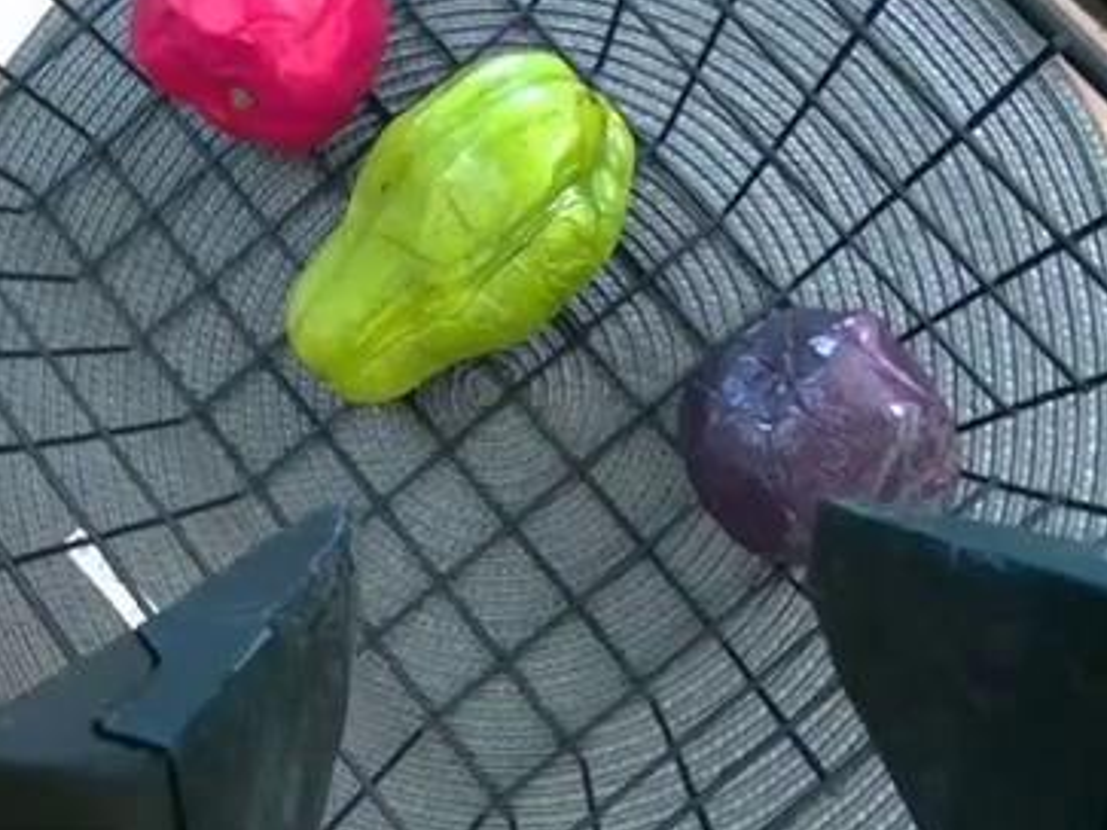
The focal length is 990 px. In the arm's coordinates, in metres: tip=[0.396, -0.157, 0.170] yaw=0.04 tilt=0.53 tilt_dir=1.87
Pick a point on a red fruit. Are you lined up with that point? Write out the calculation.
Red fruit: pixel (260, 7)
Where the gripper would land: (626, 529)
Gap right in the picture ≈ -0.088 m
Gap up in the picture ≈ 0.131 m
Picture right, in the arm's axes = (cos(yaw), sin(yaw)) = (cos(0.04), sin(0.04)) = (0.999, 0.040)
Picture up, in the arm's axes = (-sin(yaw), cos(yaw)) = (-0.040, 0.999)
Move = gap right × picture right + gap up × picture up = -0.088 × (0.999, 0.040) + 0.131 × (-0.040, 0.999) = (-0.093, 0.127) m
Target = tip + move = (0.396, -0.157) + (-0.093, 0.127) = (0.303, -0.030) m
Distance to move = √((-0.093)² + 0.127²) = 0.157 m
Lined up (within 0.02 m)? 0.157 ≥ 0.02, so no
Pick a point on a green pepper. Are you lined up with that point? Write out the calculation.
Green pepper: pixel (465, 218)
Where the gripper would land: (626, 529)
Gap right in the picture ≈ -0.035 m
Gap up in the picture ≈ 0.073 m
Picture right, in the arm's axes = (cos(yaw), sin(yaw)) = (cos(0.04), sin(0.04)) = (0.999, 0.040)
Picture up, in the arm's axes = (-sin(yaw), cos(yaw)) = (-0.040, 0.999)
Move = gap right × picture right + gap up × picture up = -0.035 × (0.999, 0.040) + 0.073 × (-0.040, 0.999) = (-0.038, 0.072) m
Target = tip + move = (0.396, -0.157) + (-0.038, 0.072) = (0.358, -0.085) m
Distance to move = √((-0.038)² + 0.072²) = 0.081 m
Lined up (within 0.02 m)? 0.081 ≥ 0.02, so no
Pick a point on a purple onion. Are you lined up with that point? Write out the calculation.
Purple onion: pixel (818, 431)
Where the gripper would land: (626, 529)
Gap right in the picture ≈ 0.045 m
Gap up in the picture ≈ 0.023 m
Picture right, in the arm's axes = (cos(yaw), sin(yaw)) = (cos(0.04), sin(0.04)) = (0.999, 0.040)
Picture up, in the arm's axes = (-sin(yaw), cos(yaw)) = (-0.040, 0.999)
Move = gap right × picture right + gap up × picture up = 0.045 × (0.999, 0.040) + 0.023 × (-0.040, 0.999) = (0.044, 0.025) m
Target = tip + move = (0.396, -0.157) + (0.044, 0.025) = (0.440, -0.132) m
Distance to move = √(0.044² + 0.025²) = 0.051 m
Lined up (within 0.02 m)? 0.051 ≥ 0.02, so no
